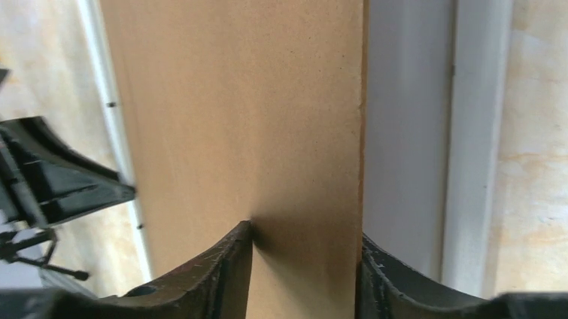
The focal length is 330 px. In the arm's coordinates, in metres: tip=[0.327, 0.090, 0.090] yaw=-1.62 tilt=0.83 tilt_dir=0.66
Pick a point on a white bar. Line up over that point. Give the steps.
White bar: at (484, 15)
Going straight down, the gripper lands at: (297, 227)
Offset right in the picture ≈ 0.055 m
Offset up in the picture ≈ 0.095 m
Picture right, in the arm's axes = (cos(yaw), sin(yaw)) = (cos(-1.62), sin(-1.62)) = (-0.049, -0.999)
Picture up, in the arm's axes = (-sin(yaw), cos(yaw)) = (0.999, -0.049)
Move = offset right · picture right + offset up · picture up = 0.055 · (-0.049, -0.999) + 0.095 · (0.999, -0.049) = (0.092, -0.060) m
Goal = tip + move = (0.327, 0.090) + (0.092, -0.060) = (0.419, 0.030) m
Distance to move = √(0.092² + (-0.060)²) = 0.110 m
Lined up before moving (within 0.02 m)? 0.110 ≥ 0.02, so no
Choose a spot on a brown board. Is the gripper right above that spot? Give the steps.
Brown board: at (241, 78)
Going straight down, the gripper lands at: (297, 227)
Offset right in the picture ≈ -0.022 m
Offset up in the picture ≈ 0.065 m
Picture right, in the arm's axes = (cos(yaw), sin(yaw)) = (cos(-1.62), sin(-1.62)) = (-0.049, -0.999)
Picture up, in the arm's axes = (-sin(yaw), cos(yaw)) = (0.999, -0.049)
Move = offset right · picture right + offset up · picture up = -0.022 · (-0.049, -0.999) + 0.065 · (0.999, -0.049) = (0.066, 0.019) m
Goal = tip + move = (0.327, 0.090) + (0.066, 0.019) = (0.393, 0.109) m
Distance to move = √(0.066² + 0.019²) = 0.069 m
Lined up (within 0.02 m)? 0.069 ≥ 0.02, so no
